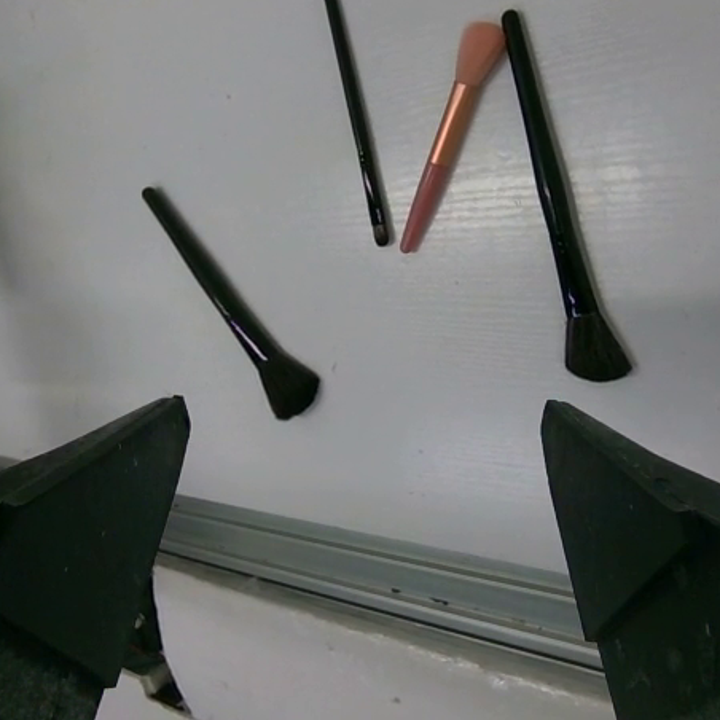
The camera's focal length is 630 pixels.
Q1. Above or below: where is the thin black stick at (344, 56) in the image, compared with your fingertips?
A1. Above

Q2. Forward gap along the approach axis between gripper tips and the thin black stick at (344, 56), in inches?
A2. Approx. 9.6 inches

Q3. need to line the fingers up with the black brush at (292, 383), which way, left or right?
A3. Left

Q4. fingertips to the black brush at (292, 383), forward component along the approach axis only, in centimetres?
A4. Approx. 14.7 centimetres

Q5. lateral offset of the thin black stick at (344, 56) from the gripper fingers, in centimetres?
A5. Left 1.7 centimetres

